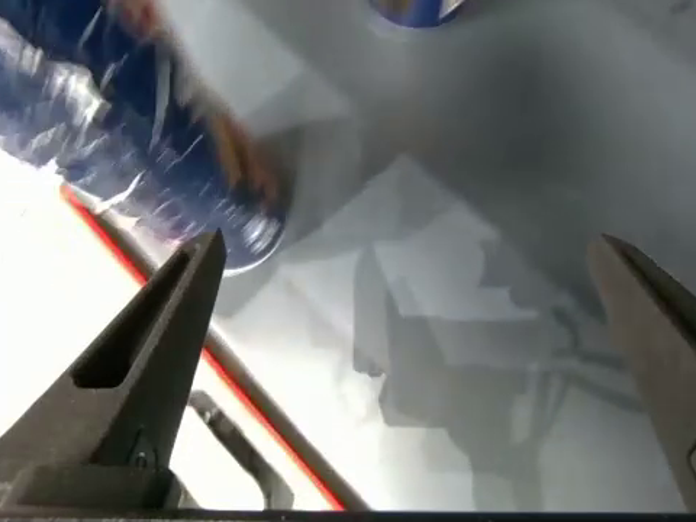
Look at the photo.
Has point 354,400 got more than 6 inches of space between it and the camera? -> Yep
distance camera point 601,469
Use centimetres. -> 22.0 centimetres or so.
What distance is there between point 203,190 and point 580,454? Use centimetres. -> Looks like 21.1 centimetres.
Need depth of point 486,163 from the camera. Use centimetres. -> About 26.5 centimetres from the camera.
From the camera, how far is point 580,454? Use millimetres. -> Its depth is about 222 millimetres.
